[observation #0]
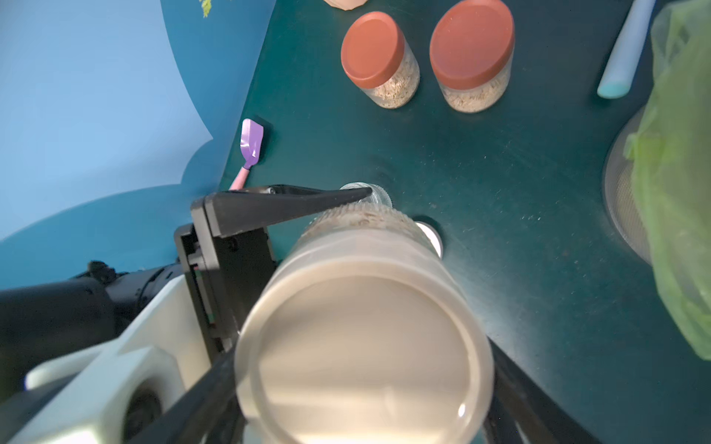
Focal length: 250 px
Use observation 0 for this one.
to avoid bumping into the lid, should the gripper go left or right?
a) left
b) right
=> a) left
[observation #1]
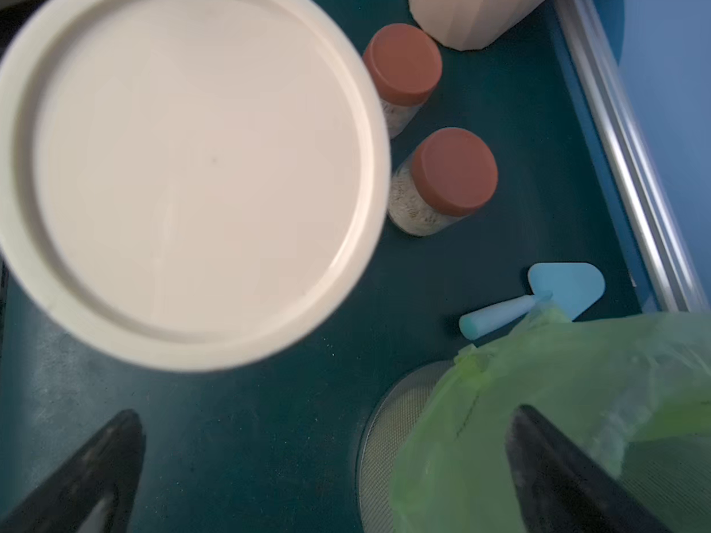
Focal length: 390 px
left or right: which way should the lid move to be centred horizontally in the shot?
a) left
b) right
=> b) right
